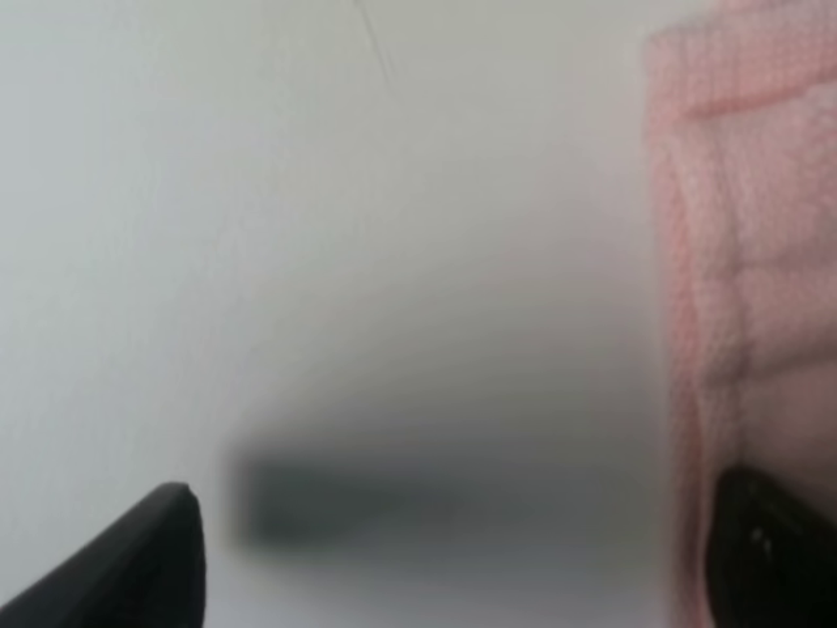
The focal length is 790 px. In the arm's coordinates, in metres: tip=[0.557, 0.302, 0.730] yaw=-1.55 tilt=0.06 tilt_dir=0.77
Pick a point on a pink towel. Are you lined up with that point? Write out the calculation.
Pink towel: pixel (746, 262)
Spot straight below the gripper: (447, 494)
Gap right in the image ≈ 0.041 m
Gap up in the image ≈ 0.040 m
Image right, in the arm's axes = (cos(yaw), sin(yaw)) = (cos(-1.55), sin(-1.55)) = (0.021, -1.000)
Image up, in the arm's axes = (-sin(yaw), cos(yaw)) = (1.000, 0.021)
Move = gap right × image right + gap up × image up = 0.041 × (0.021, -1.000) + 0.040 × (1.000, 0.021) = (0.041, -0.040) m
Target = tip + move = (0.557, 0.302) + (0.041, -0.040) = (0.598, 0.262) m
Distance to move = √(0.041² + (-0.040)²) = 0.057 m
Lined up (within 0.02 m)? 0.057 ≥ 0.02, so no
